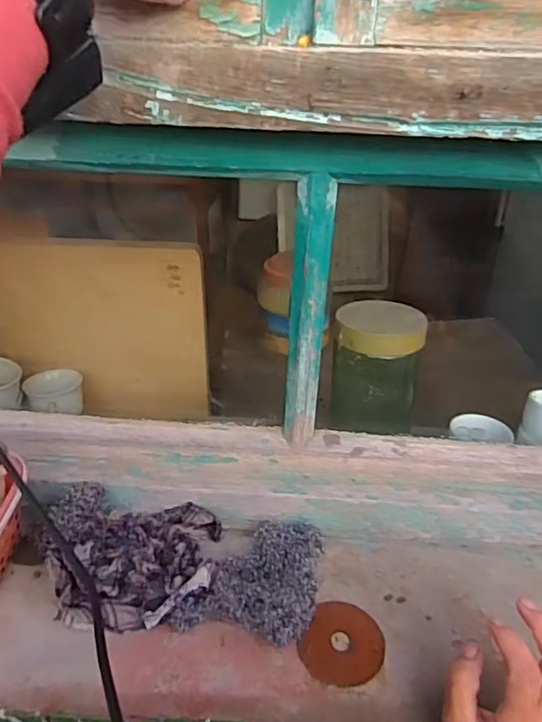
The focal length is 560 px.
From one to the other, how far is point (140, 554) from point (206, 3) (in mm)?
429

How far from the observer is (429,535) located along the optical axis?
55.1cm

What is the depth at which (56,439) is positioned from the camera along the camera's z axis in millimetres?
578

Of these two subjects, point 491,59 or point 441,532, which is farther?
point 441,532

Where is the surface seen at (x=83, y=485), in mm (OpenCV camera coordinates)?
(-179, 119, 530)

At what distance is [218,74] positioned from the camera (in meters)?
0.35

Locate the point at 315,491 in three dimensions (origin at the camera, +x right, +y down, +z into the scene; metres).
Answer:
(0.044, 0.130, 0.553)

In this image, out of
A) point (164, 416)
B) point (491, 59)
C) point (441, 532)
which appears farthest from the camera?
point (164, 416)

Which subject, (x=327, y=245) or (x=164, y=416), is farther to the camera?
(x=164, y=416)

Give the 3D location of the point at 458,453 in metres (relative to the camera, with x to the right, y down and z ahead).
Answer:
(0.189, 0.093, 0.559)

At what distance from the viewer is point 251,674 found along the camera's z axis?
443 millimetres

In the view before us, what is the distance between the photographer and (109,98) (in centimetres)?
35.8

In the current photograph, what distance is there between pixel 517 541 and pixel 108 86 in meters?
0.53

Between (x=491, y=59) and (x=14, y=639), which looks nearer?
(x=491, y=59)

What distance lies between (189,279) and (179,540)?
299 millimetres

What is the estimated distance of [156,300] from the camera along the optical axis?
2.252 ft

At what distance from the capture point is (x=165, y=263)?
2.168 ft

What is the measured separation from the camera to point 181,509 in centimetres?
55.6

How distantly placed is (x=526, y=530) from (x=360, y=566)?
166mm

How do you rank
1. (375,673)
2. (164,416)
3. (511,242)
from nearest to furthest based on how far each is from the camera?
(375,673)
(164,416)
(511,242)

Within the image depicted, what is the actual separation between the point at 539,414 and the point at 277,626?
1.197 ft

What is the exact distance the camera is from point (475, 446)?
1.829ft

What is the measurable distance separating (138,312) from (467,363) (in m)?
0.81
